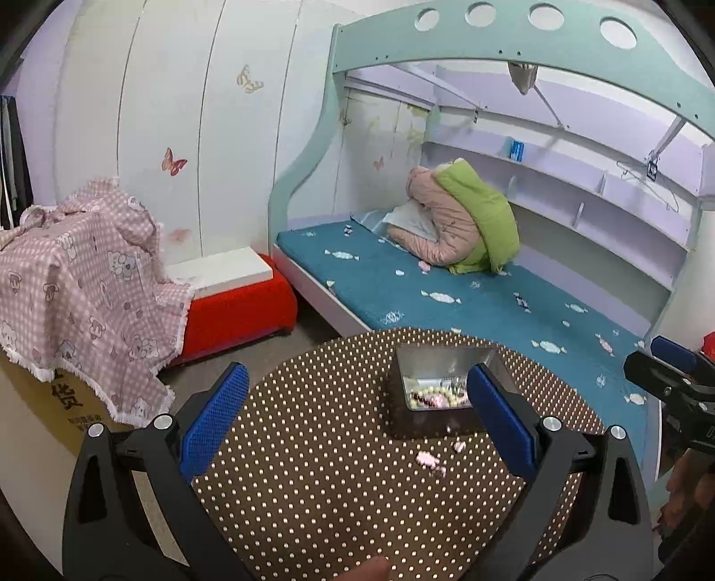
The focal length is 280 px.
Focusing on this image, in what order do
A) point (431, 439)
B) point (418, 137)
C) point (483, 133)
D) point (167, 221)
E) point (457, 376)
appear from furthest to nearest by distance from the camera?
point (418, 137), point (483, 133), point (167, 221), point (457, 376), point (431, 439)

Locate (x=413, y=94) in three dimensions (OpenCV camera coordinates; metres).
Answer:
(0.367, -1.269, 1.445)

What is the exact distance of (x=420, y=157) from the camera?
1826mm

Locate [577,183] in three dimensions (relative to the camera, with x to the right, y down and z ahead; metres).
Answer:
(1.228, -0.585, 1.078)

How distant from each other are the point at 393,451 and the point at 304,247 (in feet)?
3.84

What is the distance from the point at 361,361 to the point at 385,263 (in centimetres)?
94.4

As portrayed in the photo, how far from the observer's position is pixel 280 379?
0.33m

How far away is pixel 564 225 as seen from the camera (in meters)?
1.15

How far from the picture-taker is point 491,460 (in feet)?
0.81

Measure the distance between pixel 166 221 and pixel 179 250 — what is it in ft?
0.55

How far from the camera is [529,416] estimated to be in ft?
0.22

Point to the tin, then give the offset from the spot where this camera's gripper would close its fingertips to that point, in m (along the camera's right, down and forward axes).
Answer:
[440, 391], offset (0.111, 0.103, 0.205)

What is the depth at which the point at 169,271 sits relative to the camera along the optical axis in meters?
1.07

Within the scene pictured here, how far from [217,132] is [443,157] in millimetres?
1445

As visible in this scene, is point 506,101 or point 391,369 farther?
point 506,101

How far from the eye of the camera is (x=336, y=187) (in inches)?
60.36

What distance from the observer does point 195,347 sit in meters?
1.03

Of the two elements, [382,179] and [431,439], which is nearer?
[431,439]
